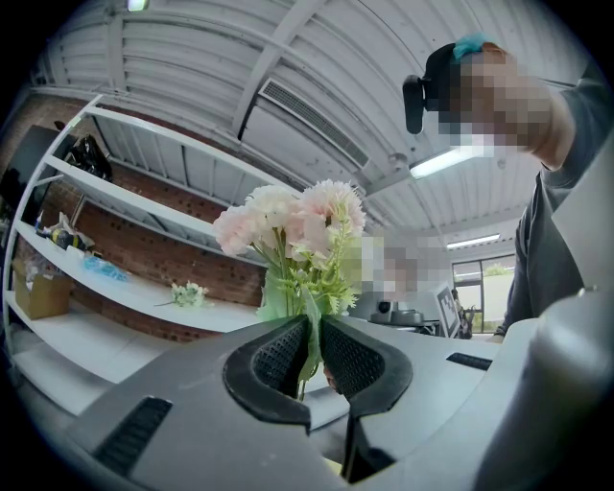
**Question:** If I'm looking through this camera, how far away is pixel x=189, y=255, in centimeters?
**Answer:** Roughly 97.8 cm from the viewpoint.

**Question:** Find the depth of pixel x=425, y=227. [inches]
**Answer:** Approximately 106.6 in.

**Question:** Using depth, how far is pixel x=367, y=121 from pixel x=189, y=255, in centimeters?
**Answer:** Close to 206.5 cm.

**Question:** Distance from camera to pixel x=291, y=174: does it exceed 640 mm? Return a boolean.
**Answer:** true

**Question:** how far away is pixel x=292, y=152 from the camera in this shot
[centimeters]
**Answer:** It's 136.1 cm away.

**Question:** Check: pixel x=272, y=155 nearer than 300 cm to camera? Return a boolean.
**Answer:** true

